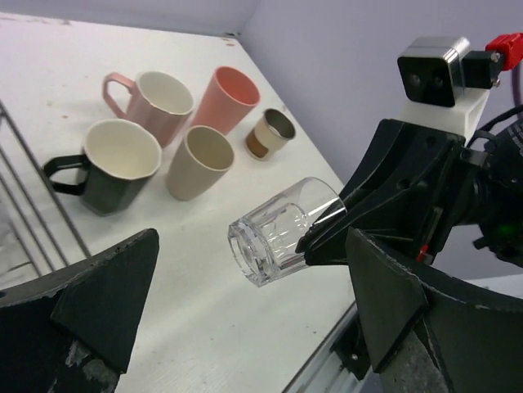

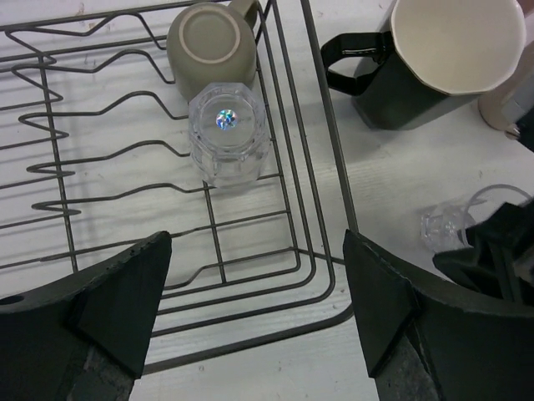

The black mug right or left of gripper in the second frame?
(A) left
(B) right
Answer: (B) right
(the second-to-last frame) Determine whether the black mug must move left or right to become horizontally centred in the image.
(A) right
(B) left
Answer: (A) right
